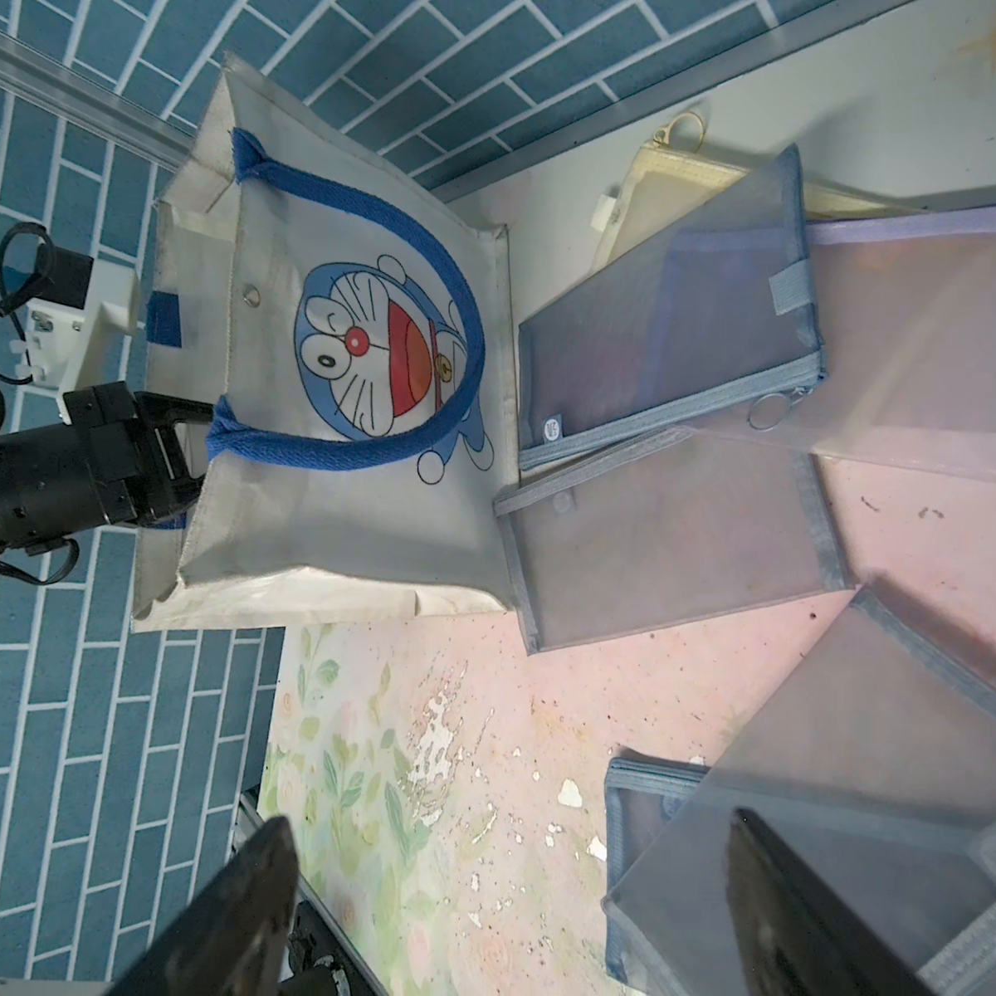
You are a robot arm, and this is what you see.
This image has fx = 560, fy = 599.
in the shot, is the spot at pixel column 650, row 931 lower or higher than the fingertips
The spot at pixel column 650, row 931 is lower in the shot.

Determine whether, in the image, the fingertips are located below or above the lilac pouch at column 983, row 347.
In the image, the fingertips are below the lilac pouch at column 983, row 347.

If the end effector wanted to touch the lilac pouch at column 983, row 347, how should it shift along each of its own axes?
In the end effector's own frame, reaching the lilac pouch at column 983, row 347 takes a move of 0.220 m to the right, 0.038 m up and 0.198 m forward.

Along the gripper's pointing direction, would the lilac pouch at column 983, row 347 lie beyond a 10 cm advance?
yes

